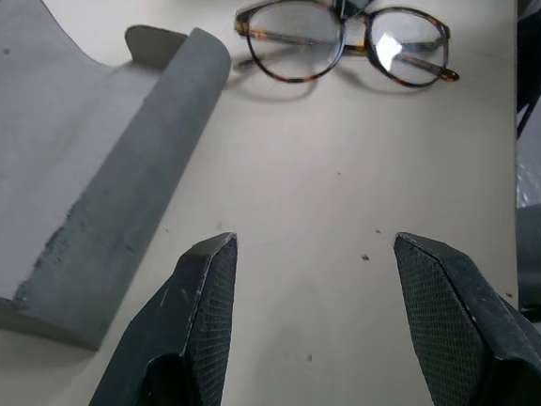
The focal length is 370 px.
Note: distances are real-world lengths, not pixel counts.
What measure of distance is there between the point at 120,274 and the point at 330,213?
3.34 inches

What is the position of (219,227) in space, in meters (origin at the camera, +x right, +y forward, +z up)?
(-0.021, 0.155, -0.010)

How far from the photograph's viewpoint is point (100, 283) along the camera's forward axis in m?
0.126

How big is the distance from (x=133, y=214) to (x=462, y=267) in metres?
0.114

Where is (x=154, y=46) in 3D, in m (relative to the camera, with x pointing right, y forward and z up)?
(-0.062, 0.203, 0.084)

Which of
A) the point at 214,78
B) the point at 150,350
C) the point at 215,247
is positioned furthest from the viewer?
the point at 214,78

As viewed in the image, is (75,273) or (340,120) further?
(340,120)

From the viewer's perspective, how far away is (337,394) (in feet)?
0.377

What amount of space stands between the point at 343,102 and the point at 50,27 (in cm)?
16.6

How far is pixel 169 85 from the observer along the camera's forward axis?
167mm

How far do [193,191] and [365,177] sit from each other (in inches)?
3.06

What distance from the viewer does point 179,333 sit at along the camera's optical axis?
63 mm

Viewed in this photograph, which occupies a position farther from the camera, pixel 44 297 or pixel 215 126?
pixel 215 126

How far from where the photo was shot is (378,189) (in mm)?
164

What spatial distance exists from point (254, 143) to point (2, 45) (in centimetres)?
13.6

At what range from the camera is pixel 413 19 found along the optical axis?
0.241 metres

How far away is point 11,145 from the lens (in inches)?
7.16

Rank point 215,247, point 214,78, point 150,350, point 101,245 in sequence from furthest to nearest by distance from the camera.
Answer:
point 214,78, point 101,245, point 215,247, point 150,350

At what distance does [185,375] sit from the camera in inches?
2.39

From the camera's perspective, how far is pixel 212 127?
0.190 metres

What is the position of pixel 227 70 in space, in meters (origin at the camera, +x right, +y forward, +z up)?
(-0.022, 0.197, 0.069)

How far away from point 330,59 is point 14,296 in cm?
19.0

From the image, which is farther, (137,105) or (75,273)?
(137,105)
